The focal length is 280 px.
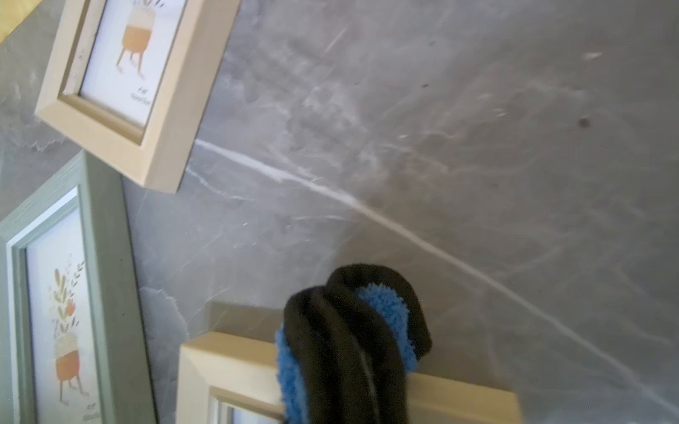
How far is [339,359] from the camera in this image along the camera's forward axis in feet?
0.227

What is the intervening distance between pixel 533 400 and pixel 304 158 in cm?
12.5

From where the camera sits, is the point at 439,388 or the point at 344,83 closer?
the point at 439,388

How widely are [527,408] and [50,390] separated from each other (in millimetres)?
296

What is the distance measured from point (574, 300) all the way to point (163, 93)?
202 millimetres

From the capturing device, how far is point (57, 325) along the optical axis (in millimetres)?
197

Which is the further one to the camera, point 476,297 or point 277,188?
point 277,188

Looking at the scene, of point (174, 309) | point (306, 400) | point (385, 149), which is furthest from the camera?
point (174, 309)

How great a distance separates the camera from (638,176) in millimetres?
95

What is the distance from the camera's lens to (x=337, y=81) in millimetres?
135

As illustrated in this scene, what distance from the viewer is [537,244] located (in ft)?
0.338

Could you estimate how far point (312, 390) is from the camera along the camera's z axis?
2.61 inches

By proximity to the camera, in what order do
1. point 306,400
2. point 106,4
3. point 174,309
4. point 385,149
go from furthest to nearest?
point 106,4
point 174,309
point 385,149
point 306,400

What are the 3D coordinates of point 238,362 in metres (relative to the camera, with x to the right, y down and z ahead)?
(-0.043, 0.059, 0.118)

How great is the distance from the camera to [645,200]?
94 mm

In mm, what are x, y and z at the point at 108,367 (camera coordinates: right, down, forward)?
(-132, 83, 156)

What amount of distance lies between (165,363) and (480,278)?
178 millimetres

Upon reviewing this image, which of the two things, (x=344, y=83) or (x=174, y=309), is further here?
(x=174, y=309)

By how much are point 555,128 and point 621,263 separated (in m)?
0.046

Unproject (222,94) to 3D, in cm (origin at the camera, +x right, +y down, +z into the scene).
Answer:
(-6.8, -6.4, 16.1)

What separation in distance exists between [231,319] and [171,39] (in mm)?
155

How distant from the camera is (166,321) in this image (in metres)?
0.167

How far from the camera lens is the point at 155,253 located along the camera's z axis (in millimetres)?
174
